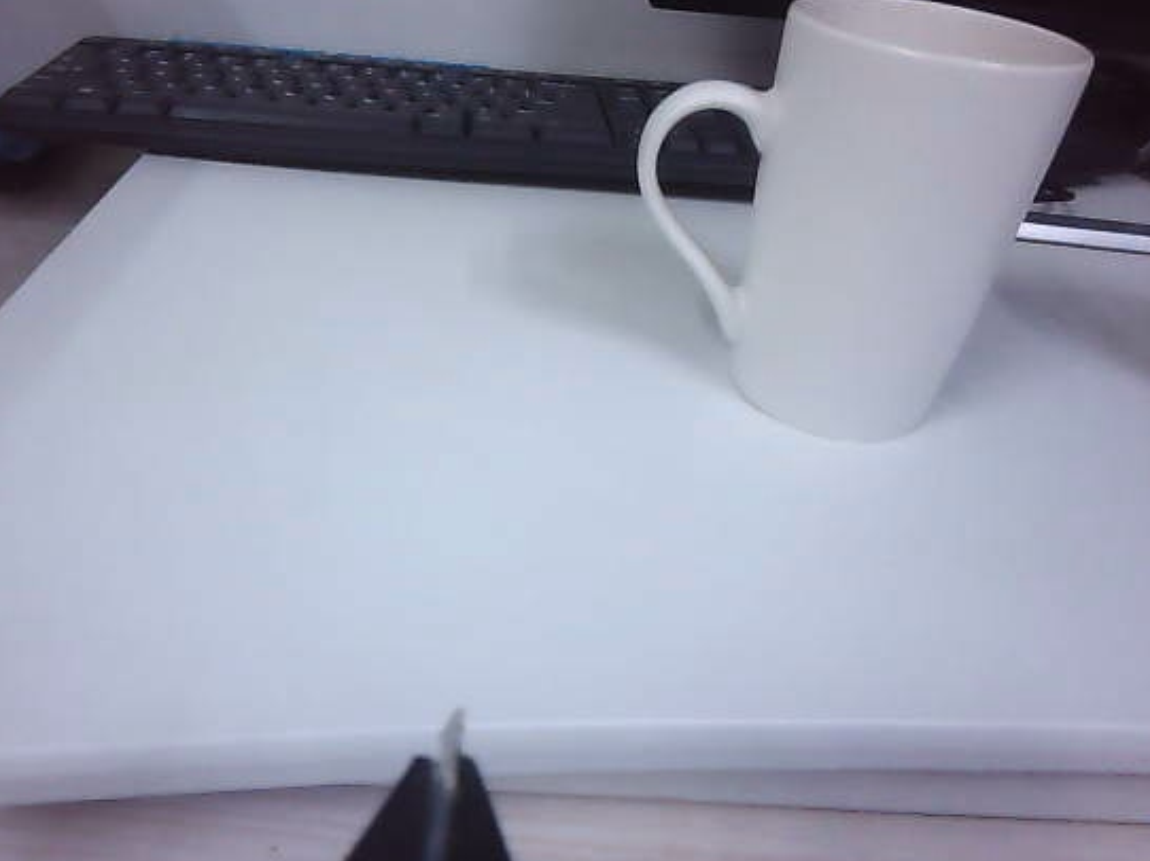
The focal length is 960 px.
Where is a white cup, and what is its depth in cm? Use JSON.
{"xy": [909, 126], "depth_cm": 24.2}
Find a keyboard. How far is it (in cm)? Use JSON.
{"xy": [249, 104], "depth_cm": 46.3}
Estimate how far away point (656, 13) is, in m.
0.564
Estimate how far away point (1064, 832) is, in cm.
25.8
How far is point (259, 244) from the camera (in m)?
0.398
